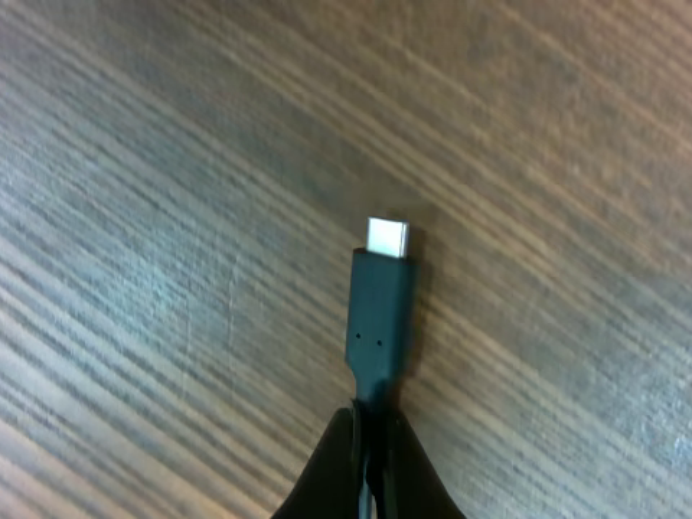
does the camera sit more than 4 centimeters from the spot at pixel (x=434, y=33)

yes

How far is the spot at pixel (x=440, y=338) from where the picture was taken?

9.1 centimeters

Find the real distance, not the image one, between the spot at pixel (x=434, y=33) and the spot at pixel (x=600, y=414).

7.8 centimeters

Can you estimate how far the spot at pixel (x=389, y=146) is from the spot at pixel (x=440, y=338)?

3.8 centimeters

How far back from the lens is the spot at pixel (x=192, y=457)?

10.7 centimeters

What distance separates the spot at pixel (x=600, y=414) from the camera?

8.8 centimeters

